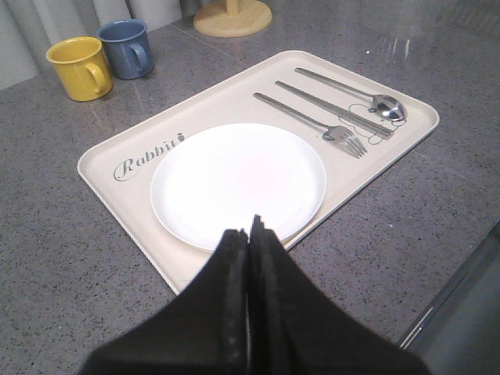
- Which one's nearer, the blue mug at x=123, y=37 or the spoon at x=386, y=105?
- The spoon.
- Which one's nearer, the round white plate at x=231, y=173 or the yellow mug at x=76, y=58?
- The round white plate.
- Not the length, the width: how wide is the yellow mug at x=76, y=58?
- About 2.6 inches.
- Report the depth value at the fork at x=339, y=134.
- About 18.4 inches.
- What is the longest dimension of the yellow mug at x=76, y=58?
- About 3.6 inches.
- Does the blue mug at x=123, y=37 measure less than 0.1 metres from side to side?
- Yes.
